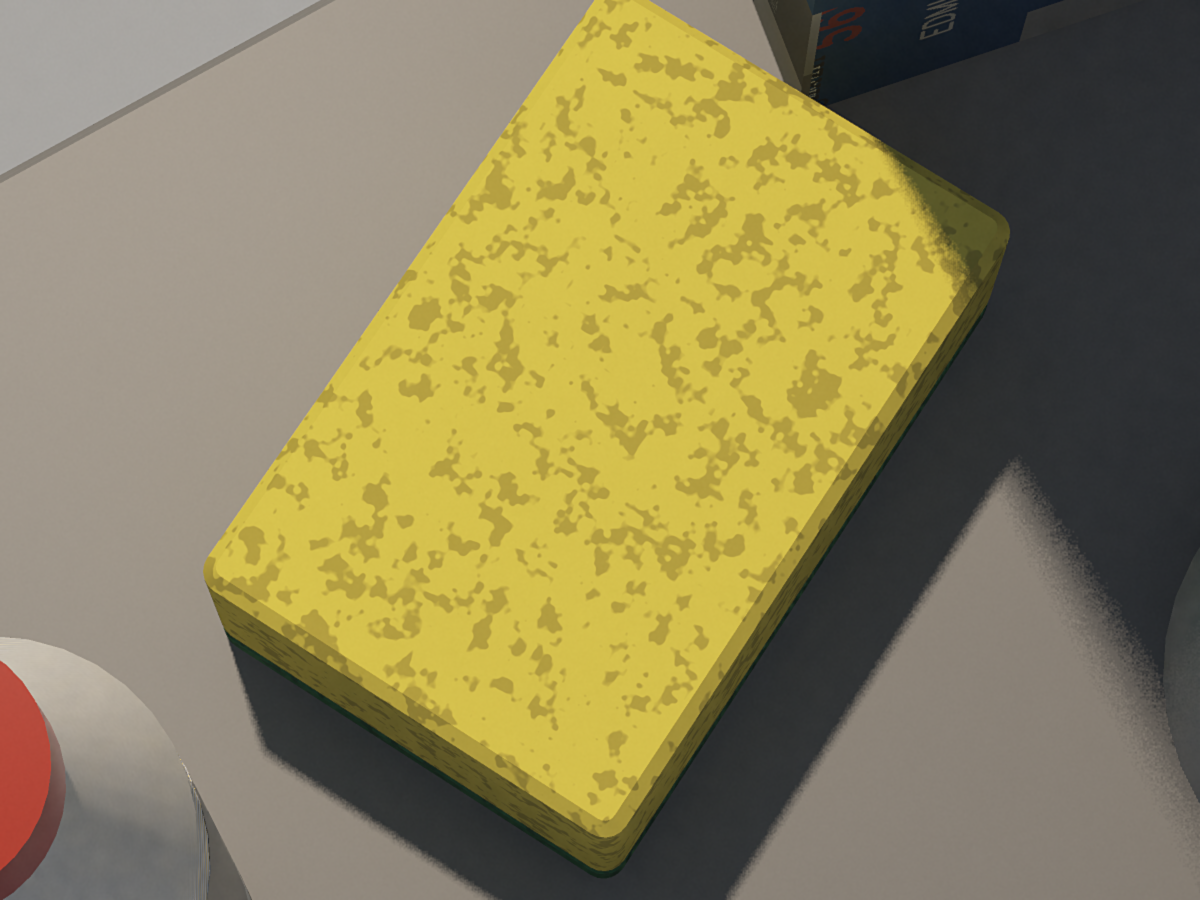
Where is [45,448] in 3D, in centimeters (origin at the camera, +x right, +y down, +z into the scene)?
(-8.6, 0.0, 61.6)

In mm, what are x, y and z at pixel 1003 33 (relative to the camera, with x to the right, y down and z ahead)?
(63, -65, 627)

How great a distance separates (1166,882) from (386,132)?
6.62 inches

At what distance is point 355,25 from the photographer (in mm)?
635

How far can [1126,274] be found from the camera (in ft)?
2.049

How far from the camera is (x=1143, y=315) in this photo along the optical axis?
0.623m

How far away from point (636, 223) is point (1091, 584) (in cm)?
9.2

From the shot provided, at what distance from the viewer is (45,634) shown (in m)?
0.609

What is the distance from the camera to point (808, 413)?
0.578 meters

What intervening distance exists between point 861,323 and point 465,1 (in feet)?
0.317

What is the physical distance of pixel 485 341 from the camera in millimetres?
580

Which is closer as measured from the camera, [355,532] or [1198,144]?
[355,532]

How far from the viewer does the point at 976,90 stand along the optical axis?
0.632 meters

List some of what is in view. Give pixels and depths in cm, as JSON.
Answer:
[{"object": "sponge", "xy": [607, 429], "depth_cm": 57.7}]

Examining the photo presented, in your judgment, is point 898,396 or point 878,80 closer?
point 898,396

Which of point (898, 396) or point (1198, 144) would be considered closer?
point (898, 396)

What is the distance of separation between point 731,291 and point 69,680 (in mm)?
144

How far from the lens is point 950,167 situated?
0.629m
